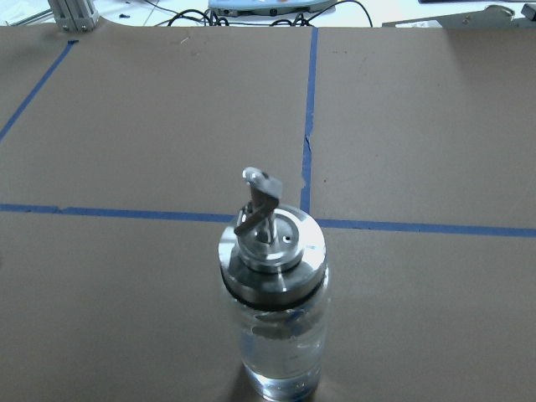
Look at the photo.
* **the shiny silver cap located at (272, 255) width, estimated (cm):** 5.1
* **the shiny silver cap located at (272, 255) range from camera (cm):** 17.3
